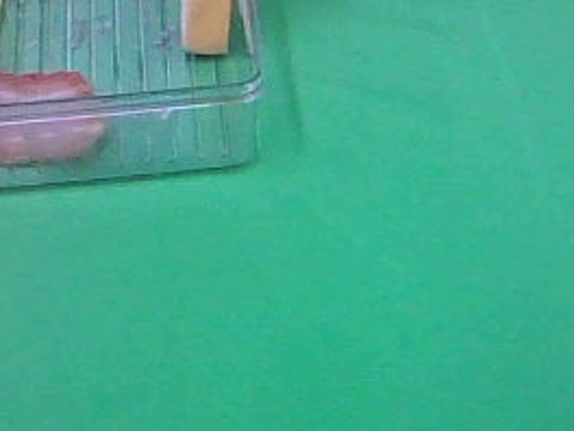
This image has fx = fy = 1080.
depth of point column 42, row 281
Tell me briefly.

The depth is 16.1 inches.

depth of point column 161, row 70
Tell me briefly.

The depth is 18.9 inches.

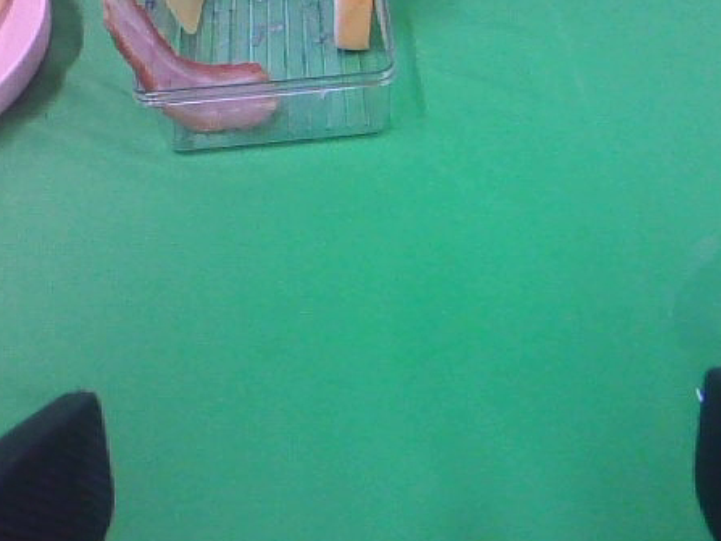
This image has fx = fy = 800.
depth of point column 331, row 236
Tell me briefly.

The depth is 15.9 inches.

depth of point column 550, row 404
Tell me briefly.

The depth is 13.8 inches.

